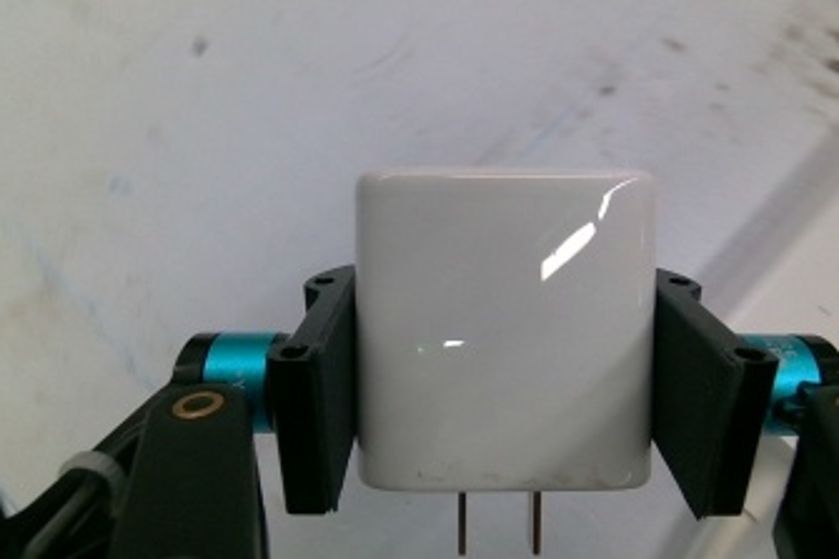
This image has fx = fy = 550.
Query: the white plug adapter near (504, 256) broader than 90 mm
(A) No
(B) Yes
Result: (A) No
